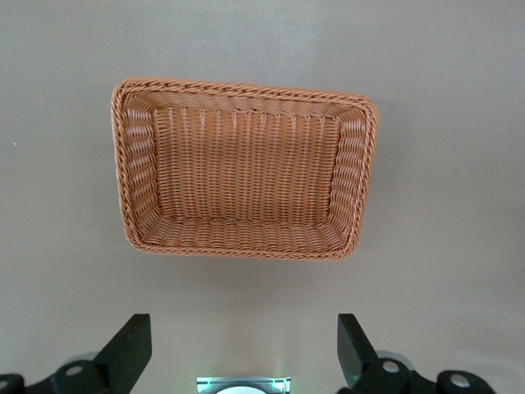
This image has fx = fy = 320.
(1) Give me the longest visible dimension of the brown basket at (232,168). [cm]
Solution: roughly 33.9 cm
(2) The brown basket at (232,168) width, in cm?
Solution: roughly 23.8 cm
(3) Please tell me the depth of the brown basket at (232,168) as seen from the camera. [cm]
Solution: roughly 48.7 cm
